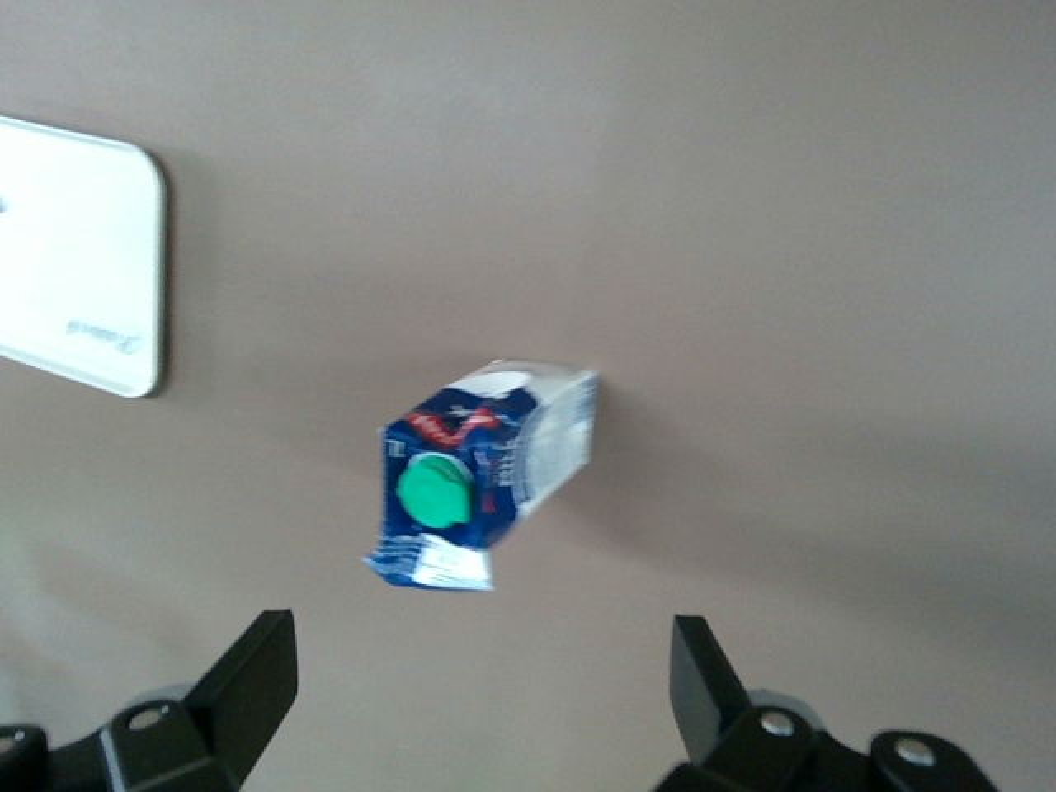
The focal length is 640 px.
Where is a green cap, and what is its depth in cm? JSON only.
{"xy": [431, 487], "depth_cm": 28.2}
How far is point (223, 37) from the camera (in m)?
0.480
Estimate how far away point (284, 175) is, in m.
0.492
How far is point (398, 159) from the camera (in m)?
0.460
